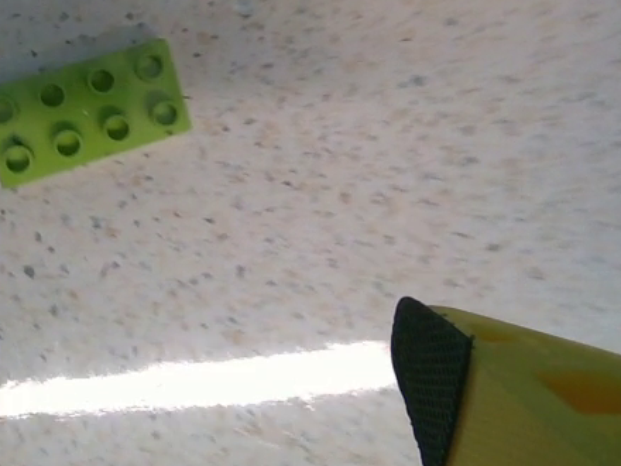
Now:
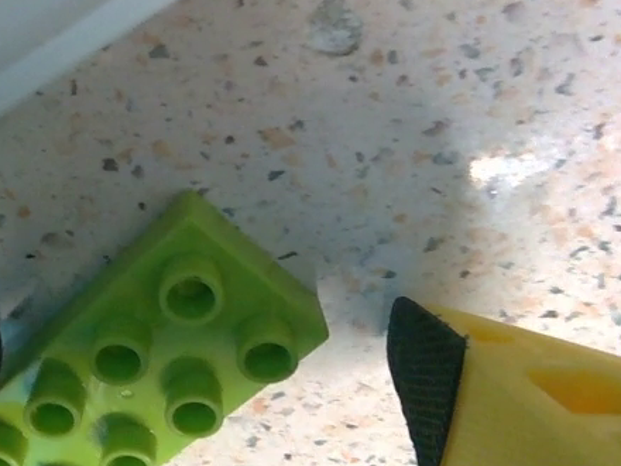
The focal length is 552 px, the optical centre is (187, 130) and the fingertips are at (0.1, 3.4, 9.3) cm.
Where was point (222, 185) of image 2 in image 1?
[172, 48]
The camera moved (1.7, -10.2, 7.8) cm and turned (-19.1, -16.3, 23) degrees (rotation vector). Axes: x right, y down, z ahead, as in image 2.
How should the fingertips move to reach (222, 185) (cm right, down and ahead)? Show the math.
In image 1: (172, 48)
Lens distortion: small
Without the rotation = (172, 48) rotated by (19.1, 16.3, -23) degrees = (260, -178)
Shift in y = -178 - 185 = -363 px
Pixels from centre = -178 - 130 = -308 px
Depth = (focal length * move down - pixels from centre * move ahead) / shift = (552 * (-10.2) - (-308) * 7.8) / (-363) = (-5630.4 - (-2402.4)) / (-363) = -3228 / (-363) = 8.9 cm
Right of the camera = (x - centre x) * depth / focal length = (222 - 187) * 8.9 / 552 = 0.6 cm
Down from the camera = (y - centre y) * depth / focal length = (185 - 130) * 8.9 / 552 = 0.9 cm
From the fingertips = (right, down, depth) - fingertips = (0.6, 0.9, 8.9) - (0.1, 3.4, 9.3) = (0.5, -2.5, -0.4) cm
Between the fingers? no
